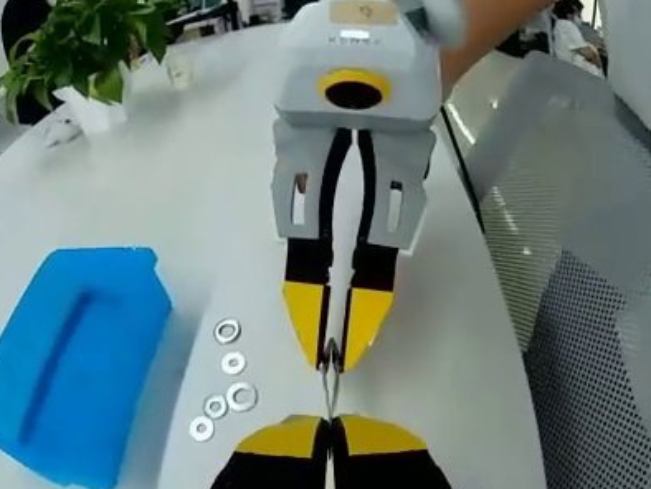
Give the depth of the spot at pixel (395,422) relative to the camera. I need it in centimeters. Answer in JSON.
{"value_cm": 17.8}
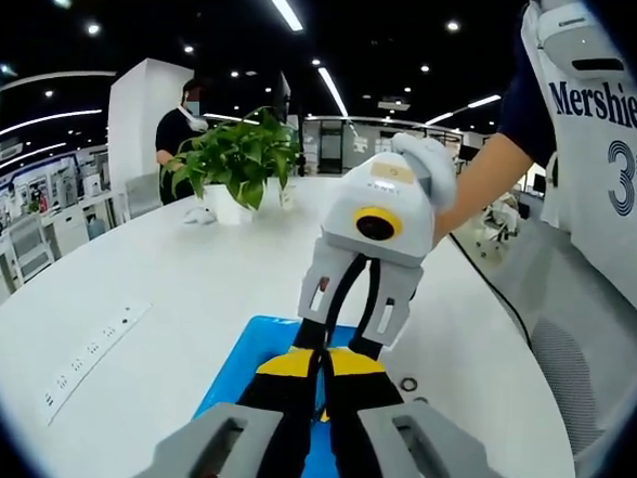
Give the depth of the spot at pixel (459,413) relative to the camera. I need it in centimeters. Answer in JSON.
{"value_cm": 14.0}
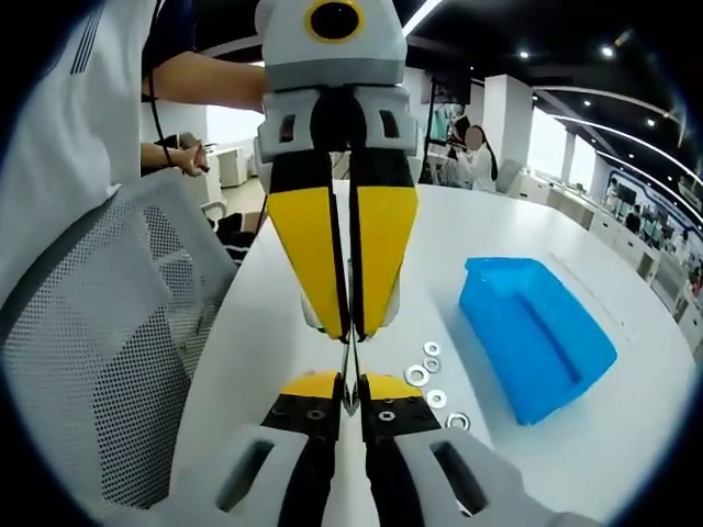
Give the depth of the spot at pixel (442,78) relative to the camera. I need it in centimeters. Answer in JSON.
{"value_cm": 129.4}
